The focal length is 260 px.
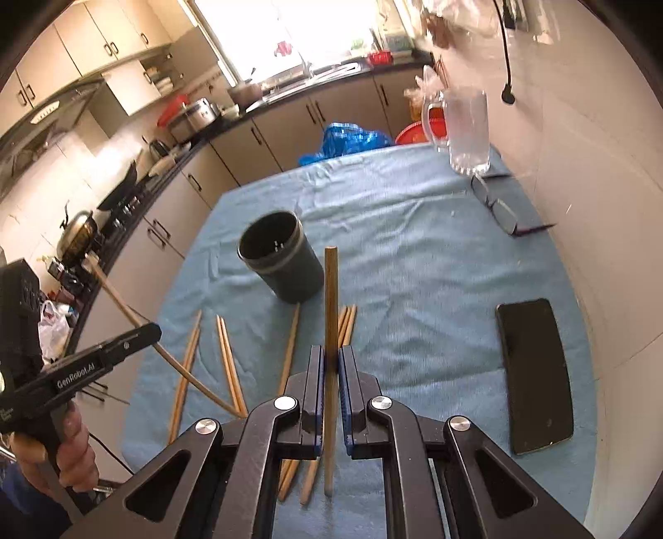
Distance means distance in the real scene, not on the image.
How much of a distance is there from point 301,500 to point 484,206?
0.449m

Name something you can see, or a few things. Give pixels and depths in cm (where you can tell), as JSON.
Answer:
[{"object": "glass mug", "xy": [464, 128]}, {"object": "black phone", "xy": [534, 373], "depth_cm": 17.8}, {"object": "dark round utensil holder", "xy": [281, 257], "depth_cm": 27.1}]

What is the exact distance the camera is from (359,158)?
51.0 centimetres

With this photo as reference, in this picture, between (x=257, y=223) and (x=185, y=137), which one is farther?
(x=185, y=137)

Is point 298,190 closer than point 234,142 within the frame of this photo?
Yes

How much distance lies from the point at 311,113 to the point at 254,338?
1332 mm

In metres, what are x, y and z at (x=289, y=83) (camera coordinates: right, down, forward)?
(-0.270, -1.458, 1.382)

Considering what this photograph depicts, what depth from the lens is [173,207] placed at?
3.621ft

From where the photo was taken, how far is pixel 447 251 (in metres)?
0.305

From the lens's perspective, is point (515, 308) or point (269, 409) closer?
point (269, 409)

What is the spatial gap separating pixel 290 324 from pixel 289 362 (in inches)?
2.13

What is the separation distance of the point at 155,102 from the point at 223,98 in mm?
548

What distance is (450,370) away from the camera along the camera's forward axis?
0.739ft

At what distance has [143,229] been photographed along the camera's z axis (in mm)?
931

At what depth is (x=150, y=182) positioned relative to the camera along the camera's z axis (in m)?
1.182

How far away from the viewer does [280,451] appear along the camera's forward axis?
6.4 cm

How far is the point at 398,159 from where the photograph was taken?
0.461 metres

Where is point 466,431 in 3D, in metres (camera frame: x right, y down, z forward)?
(0.040, 0.042, 0.056)
